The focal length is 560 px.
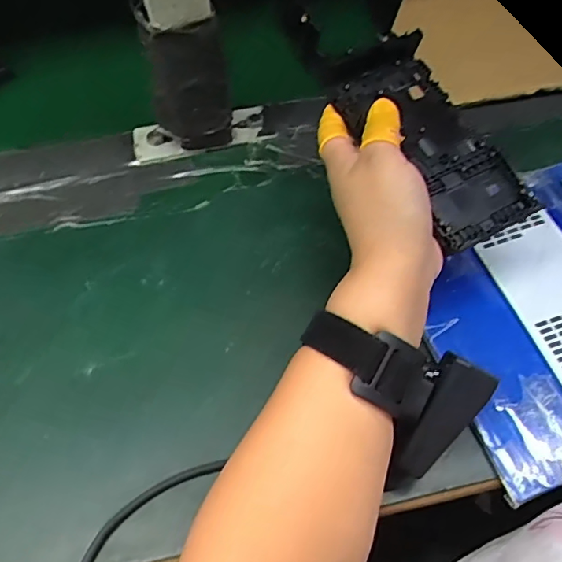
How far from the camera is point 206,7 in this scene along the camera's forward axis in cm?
36.5

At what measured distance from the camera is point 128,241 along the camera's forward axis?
1.385ft

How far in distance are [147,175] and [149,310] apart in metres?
0.128

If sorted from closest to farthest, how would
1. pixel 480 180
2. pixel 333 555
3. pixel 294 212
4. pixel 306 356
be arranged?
pixel 333 555 → pixel 306 356 → pixel 480 180 → pixel 294 212

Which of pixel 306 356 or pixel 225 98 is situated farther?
pixel 225 98

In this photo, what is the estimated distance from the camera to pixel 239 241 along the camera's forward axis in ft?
1.398

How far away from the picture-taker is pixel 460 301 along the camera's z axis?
387mm

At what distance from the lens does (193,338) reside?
1.268 ft

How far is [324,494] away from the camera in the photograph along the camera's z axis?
265 millimetres

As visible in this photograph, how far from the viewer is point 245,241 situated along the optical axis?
1.398 ft

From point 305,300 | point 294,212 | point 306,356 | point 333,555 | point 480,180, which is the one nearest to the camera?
point 333,555

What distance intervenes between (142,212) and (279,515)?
0.271 meters

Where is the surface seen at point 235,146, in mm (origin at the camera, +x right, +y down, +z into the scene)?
(-39, -116, 482)

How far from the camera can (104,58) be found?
2.505ft

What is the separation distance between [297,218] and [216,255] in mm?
71

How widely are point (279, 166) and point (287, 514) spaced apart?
292 millimetres

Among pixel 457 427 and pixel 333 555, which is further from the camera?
pixel 457 427

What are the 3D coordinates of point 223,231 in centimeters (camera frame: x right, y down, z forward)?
(-4.4, -3.8, 43.1)

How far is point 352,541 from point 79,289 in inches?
10.15

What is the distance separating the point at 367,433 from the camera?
0.275m

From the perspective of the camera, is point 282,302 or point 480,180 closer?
point 480,180

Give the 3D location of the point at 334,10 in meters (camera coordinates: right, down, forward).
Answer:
(0.045, -0.227, 0.469)

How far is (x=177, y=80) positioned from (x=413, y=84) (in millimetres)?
168
